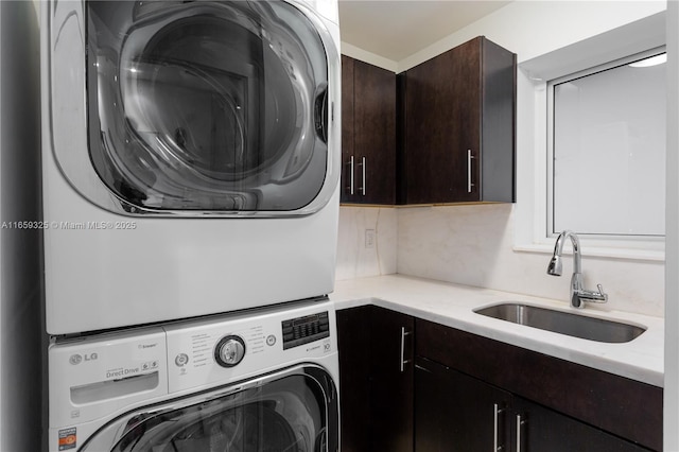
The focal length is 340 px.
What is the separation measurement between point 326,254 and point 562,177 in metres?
1.37

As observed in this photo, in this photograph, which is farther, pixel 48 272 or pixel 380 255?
pixel 380 255

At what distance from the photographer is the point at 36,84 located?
1.02 metres

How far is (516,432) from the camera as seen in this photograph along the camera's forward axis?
1.10 meters

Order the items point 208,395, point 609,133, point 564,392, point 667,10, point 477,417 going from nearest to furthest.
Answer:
point 667,10 < point 208,395 < point 564,392 < point 477,417 < point 609,133

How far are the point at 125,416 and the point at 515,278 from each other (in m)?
1.66

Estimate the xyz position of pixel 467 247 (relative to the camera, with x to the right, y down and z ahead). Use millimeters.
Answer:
(716, 122, 1928)

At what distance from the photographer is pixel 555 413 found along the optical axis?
101 centimetres

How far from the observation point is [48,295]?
697 millimetres

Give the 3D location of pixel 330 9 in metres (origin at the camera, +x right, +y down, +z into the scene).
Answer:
(-0.03, -0.67, 1.07)

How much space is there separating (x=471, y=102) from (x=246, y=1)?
1067 millimetres

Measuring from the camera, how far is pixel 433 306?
4.75 feet

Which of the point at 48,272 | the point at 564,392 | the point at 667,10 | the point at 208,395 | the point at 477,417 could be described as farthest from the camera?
the point at 477,417

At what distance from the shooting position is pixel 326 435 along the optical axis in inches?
41.1

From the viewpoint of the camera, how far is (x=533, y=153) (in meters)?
1.74

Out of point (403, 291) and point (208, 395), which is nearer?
point (208, 395)

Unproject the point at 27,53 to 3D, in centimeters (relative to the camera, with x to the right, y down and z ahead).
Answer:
(-86, -48, 95)

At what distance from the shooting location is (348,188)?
173cm

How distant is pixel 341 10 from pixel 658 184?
1.64m

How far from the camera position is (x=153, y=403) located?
775mm

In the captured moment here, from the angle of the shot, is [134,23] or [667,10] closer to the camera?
[667,10]

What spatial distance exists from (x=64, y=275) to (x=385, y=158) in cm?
151

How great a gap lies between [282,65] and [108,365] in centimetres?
85
